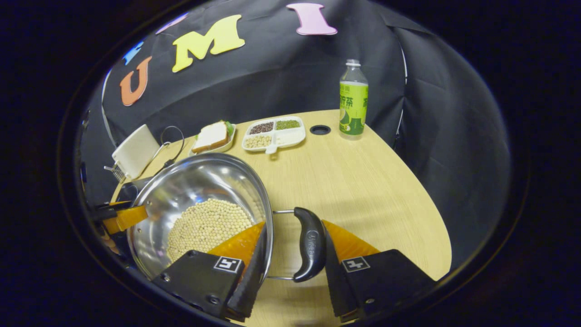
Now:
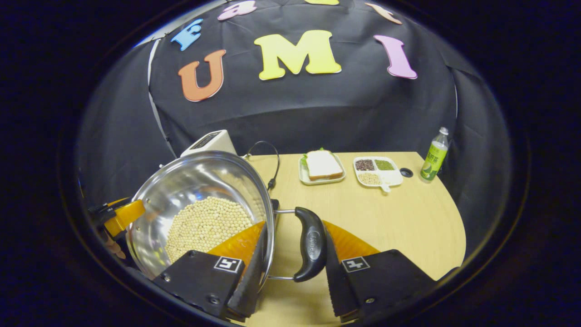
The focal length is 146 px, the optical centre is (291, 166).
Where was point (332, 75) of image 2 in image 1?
[236, 50]
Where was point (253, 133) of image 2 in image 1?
[173, 122]
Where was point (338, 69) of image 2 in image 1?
[242, 43]
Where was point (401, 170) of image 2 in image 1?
[314, 128]
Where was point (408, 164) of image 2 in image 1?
[326, 121]
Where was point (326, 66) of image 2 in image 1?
[229, 44]
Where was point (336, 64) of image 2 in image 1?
[240, 39]
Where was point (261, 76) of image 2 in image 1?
[174, 69]
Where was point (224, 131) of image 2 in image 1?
[143, 126]
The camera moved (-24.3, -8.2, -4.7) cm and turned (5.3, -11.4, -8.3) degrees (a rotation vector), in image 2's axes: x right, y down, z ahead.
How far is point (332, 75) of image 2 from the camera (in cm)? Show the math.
Same point in image 1: (236, 50)
Lens distortion: too large to triangulate
Estimated depth ≈ 48.1 cm
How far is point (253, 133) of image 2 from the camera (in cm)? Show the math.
Same point in image 1: (173, 122)
Lens distortion: too large to triangulate
Estimated depth ≈ 67.8 cm
